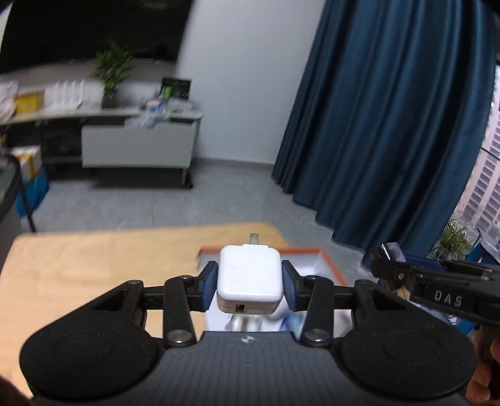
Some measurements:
Operator: How broad is the white power adapter box located at <249, 279> (metres)? Reply in plain English.
Robot: I'd put it at 0.037 m.
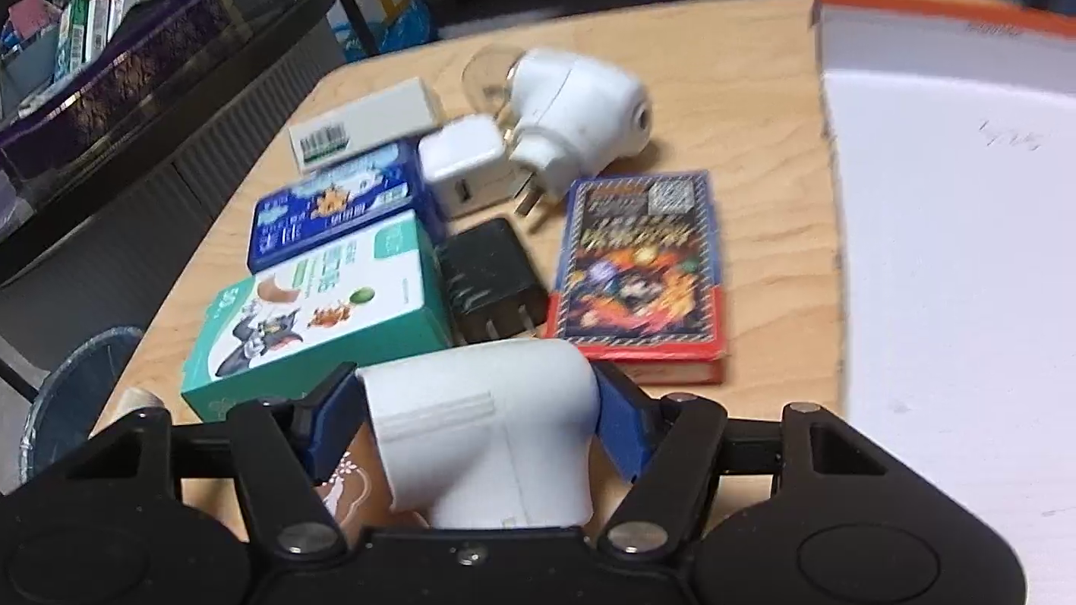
Operator: How broad is the white charger cube located at <470, 173> (metres)? Reply in plain English.
Robot: I'd put it at 0.039 m.
